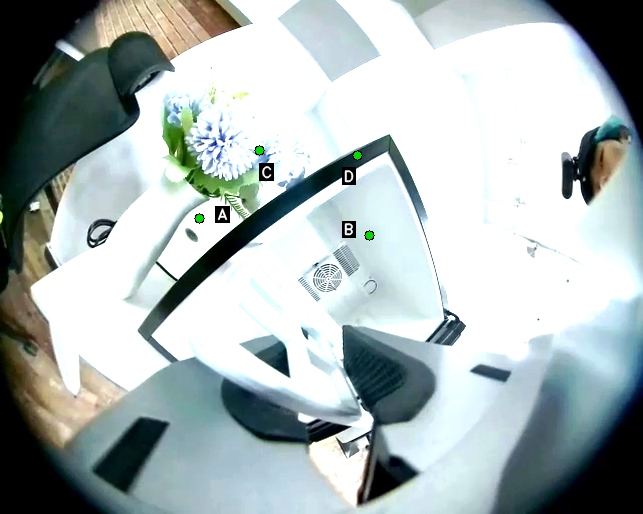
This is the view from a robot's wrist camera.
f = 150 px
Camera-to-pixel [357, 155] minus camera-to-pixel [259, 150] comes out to 0.052 m.
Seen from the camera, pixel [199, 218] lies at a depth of 0.471 m.
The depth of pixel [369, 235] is 0.340 m.
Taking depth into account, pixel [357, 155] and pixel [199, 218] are 0.593 m apart.
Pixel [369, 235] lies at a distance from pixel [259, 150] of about 0.286 m.
